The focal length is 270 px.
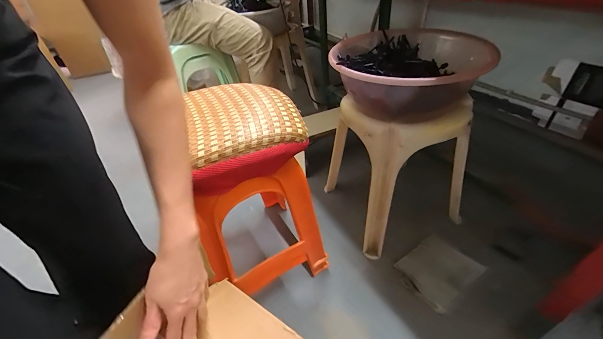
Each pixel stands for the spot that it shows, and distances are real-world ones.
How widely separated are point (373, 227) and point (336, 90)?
84.7 cm

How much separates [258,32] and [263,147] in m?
0.847

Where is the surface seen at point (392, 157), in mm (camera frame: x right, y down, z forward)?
(222, -28, 672)

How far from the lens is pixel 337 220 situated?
1097 mm

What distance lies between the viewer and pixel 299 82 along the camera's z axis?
1809 millimetres

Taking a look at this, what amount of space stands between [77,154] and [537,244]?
3.382ft

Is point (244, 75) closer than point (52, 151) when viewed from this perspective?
No

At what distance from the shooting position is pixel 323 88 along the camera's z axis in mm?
1592

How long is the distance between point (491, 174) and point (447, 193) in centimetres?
13.5

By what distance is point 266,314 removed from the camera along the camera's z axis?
44.8cm

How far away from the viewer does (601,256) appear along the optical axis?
1.490 feet

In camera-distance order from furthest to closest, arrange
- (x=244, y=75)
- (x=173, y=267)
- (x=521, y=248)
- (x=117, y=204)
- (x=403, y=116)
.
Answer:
(x=244, y=75)
(x=521, y=248)
(x=403, y=116)
(x=117, y=204)
(x=173, y=267)

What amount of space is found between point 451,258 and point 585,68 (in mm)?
888

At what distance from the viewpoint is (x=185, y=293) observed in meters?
0.339

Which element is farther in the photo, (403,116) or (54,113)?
(403,116)

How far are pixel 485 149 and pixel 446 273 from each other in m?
0.665

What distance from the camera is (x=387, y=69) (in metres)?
0.556

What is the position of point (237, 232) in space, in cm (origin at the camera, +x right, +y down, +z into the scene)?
(-23.1, 22.6, 98.8)

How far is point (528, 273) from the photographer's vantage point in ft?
2.379

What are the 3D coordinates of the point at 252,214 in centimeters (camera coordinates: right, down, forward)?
(-18.6, 16.8, 103.5)

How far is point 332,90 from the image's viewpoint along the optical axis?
1.471 m

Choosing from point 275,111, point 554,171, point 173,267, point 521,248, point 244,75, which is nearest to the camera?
point 173,267

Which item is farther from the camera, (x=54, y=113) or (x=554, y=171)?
(x=554, y=171)
